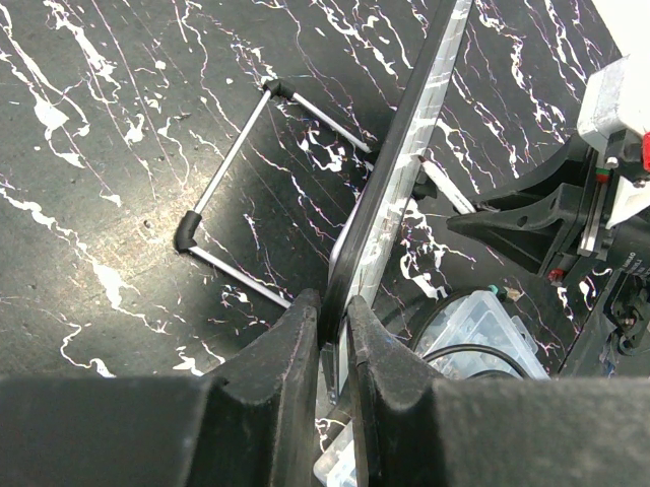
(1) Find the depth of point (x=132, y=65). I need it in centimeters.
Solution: 30.1 cm.
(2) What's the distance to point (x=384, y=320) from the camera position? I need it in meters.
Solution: 0.362 m.
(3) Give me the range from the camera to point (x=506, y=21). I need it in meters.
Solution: 0.509 m.
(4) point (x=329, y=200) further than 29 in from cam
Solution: No.
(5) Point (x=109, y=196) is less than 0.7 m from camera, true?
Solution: Yes.
